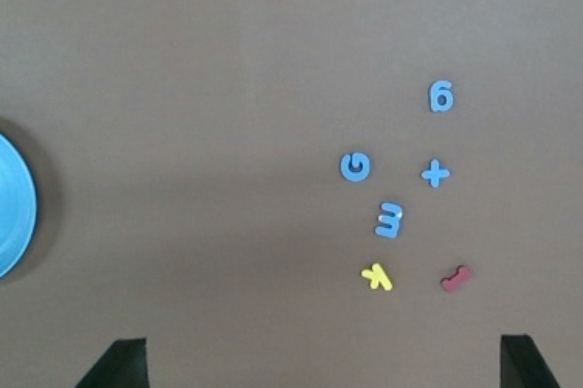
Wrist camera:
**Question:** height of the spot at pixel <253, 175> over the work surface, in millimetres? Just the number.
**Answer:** 0

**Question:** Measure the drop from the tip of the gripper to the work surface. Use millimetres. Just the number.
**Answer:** 494

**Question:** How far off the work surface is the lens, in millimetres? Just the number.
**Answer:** 653

